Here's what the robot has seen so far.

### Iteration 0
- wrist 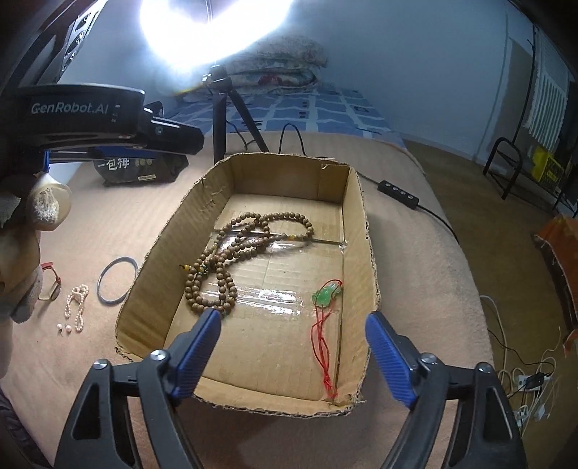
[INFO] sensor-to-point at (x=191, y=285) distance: 7.8 inches

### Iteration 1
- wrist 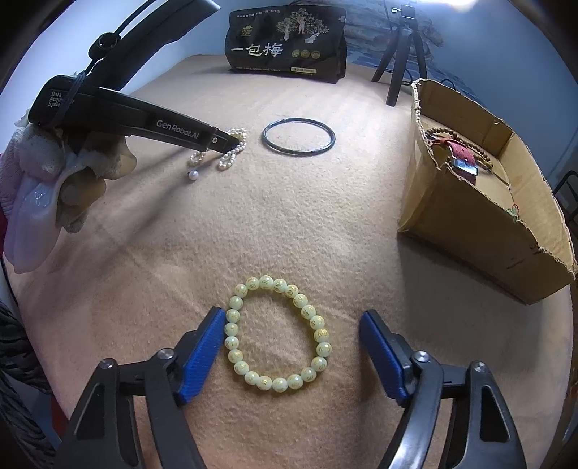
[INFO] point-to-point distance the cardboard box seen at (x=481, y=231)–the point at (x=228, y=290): 5.9 inches

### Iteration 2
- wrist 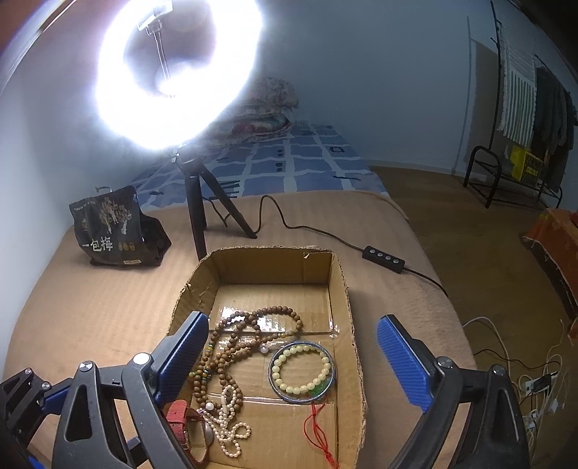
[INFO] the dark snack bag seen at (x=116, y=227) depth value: 12.3 inches
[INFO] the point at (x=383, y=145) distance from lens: 56.2 inches
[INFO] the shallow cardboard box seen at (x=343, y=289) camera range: 8.7 inches
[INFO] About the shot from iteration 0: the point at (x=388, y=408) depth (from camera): 5.4 inches
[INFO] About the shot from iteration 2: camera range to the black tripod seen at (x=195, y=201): 11.8 inches
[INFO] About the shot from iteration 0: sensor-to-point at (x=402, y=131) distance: 53.1 inches
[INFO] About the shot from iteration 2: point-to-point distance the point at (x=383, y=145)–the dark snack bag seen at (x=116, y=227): 66.1 inches
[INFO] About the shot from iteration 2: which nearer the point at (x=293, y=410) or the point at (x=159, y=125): the point at (x=293, y=410)
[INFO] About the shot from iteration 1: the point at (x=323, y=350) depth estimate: 4.0 inches
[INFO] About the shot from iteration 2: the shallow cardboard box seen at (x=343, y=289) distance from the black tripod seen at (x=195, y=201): 9.3 inches
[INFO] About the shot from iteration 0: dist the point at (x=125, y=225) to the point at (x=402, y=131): 69.3 inches
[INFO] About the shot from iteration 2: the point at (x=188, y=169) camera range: 11.0 inches
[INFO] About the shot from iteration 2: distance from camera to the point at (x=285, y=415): 6.8 inches
